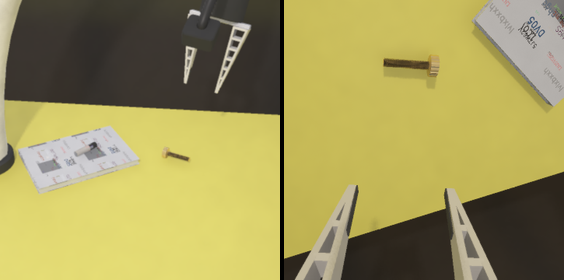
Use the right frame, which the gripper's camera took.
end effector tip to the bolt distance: 12.3 centimetres
